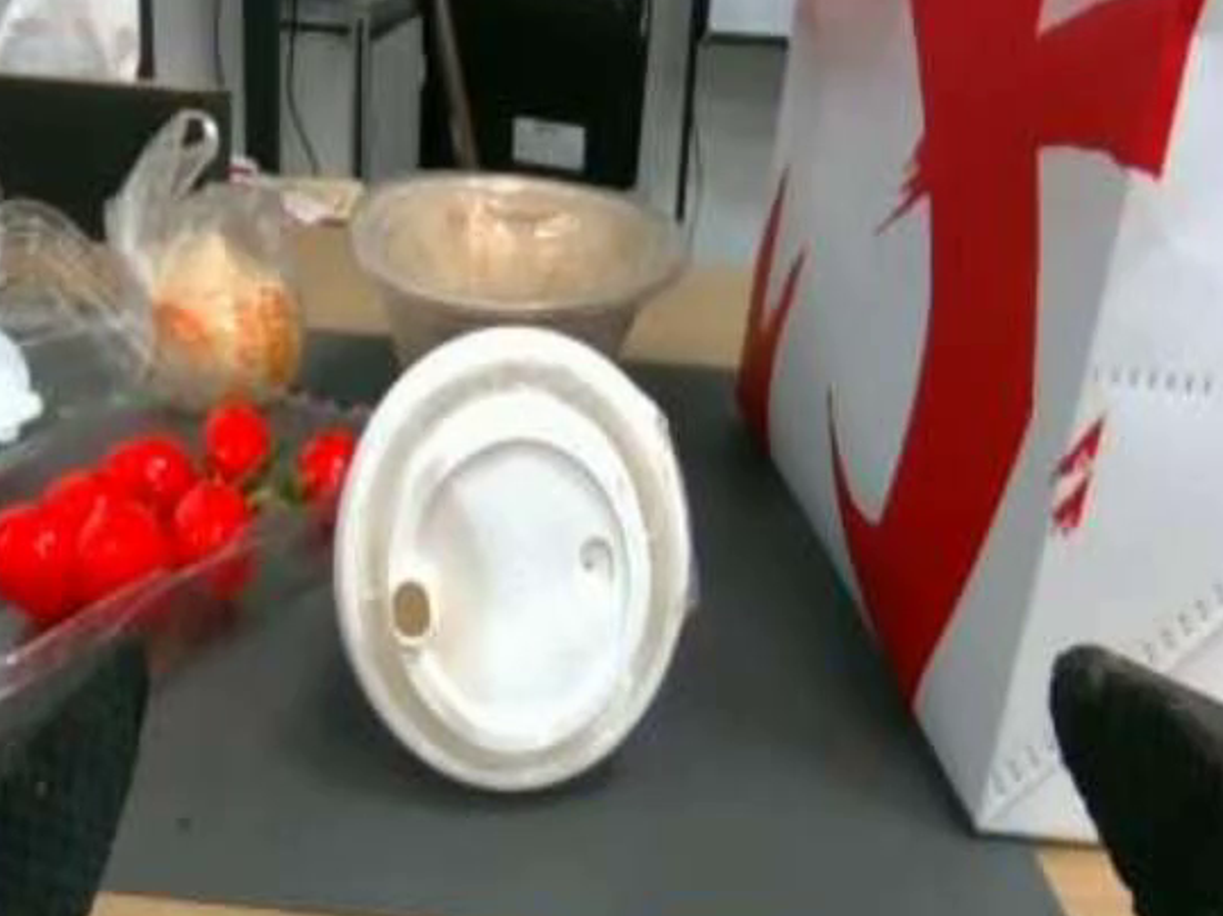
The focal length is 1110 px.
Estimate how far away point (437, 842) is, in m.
0.284
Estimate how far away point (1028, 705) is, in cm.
26.5
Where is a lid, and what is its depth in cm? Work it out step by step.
Position in the image: (512, 553)
Edge pixels: (333, 559), (694, 559)
Apparent size = 694 − 333 = 361 px
Actual size ≈ 9.6 cm
Depth = focal length × actual size ÷ apparent size = 1110 × 9.6 ÷ 361 = 29.5 cm
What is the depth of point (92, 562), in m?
0.333
